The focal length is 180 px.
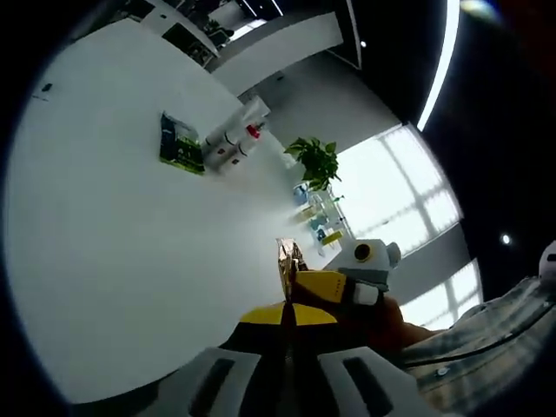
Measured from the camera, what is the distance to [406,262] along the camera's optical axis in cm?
209.5

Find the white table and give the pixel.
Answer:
(113, 252)

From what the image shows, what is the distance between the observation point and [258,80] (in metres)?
2.233

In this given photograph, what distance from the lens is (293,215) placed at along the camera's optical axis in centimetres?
81.4

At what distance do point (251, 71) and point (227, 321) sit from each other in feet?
9.827

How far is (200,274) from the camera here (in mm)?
239

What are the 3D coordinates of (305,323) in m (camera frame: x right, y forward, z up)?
(0.010, 0.081, -0.052)

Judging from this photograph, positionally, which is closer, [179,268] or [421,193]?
[179,268]

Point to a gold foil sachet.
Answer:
(287, 258)

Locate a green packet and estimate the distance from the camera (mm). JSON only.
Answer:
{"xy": [180, 143], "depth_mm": 309}

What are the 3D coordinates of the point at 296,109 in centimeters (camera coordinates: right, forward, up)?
(17.7, 268.7, 186.2)

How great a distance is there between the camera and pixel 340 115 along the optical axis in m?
2.459

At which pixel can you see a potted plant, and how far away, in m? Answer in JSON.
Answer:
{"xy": [314, 160], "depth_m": 1.101}

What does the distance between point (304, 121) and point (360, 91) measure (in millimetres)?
1165

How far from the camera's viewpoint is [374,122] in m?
2.292

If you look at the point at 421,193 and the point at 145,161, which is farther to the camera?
the point at 421,193

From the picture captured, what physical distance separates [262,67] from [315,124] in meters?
1.259

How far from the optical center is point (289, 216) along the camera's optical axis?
30.20 inches

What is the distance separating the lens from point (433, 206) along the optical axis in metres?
1.993

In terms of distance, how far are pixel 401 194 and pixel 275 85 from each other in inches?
115.72

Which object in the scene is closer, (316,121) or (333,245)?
(333,245)
